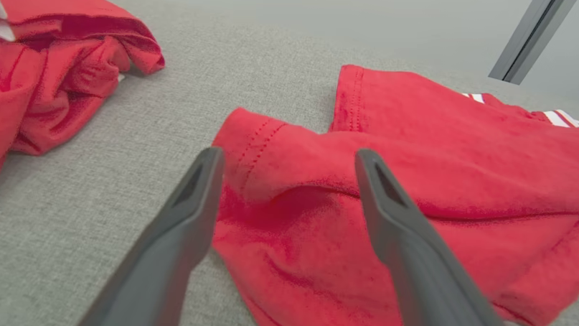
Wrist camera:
What's the z-distance of the surface at [54, 291] from the camera in cm? Answer: 14.4 centimeters
How much distance separates the camera from the surface at [426, 273] in cm? Answer: 6.7 centimeters
Report the depth value at the surface at [514, 6]. Use cm. Answer: 57.7 centimeters
The surface at [67, 248] is how far from the camera in cm? Answer: 15.6 centimeters
Can you tell how far the surface at [478, 185] is from the camera in cm? Answer: 16.2 centimeters
